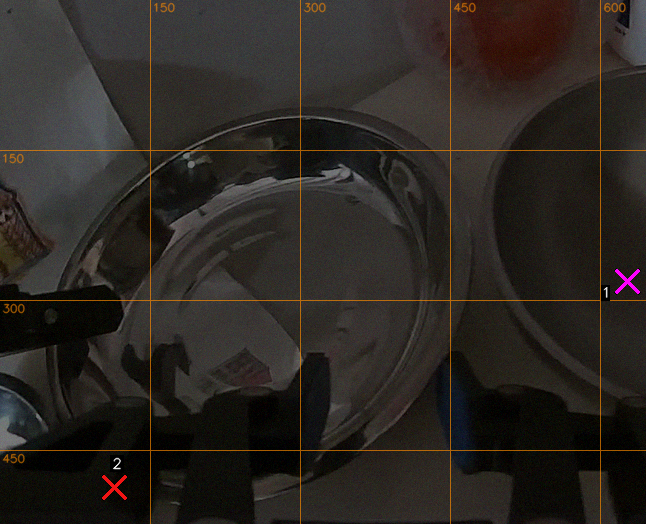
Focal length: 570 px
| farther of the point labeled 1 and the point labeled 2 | point labeled 1 |
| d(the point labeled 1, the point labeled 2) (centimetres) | 15.1 |
